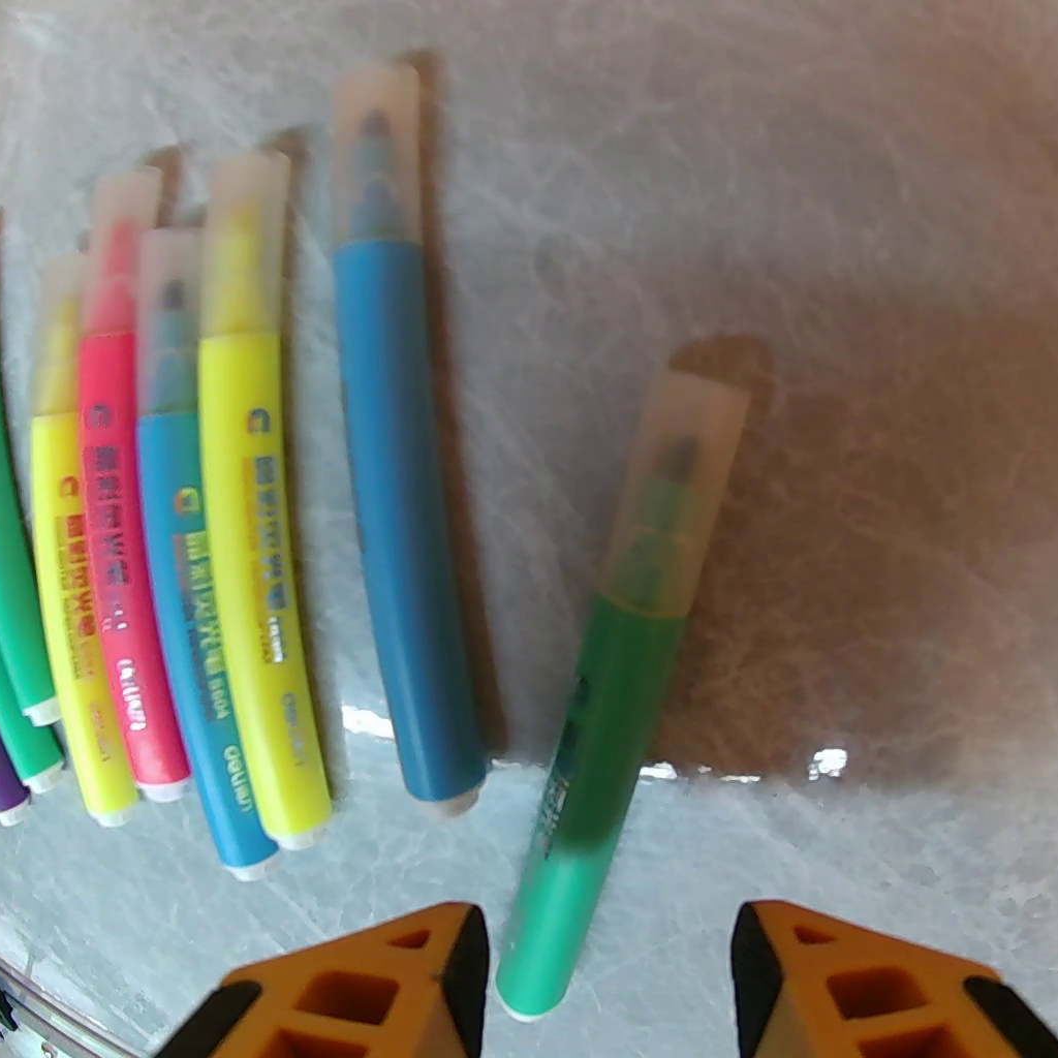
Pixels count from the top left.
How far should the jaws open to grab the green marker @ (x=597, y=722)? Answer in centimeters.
1.4 cm
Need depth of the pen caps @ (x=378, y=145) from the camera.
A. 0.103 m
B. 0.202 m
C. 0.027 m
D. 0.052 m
A.
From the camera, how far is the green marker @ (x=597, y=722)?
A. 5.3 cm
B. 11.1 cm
B.
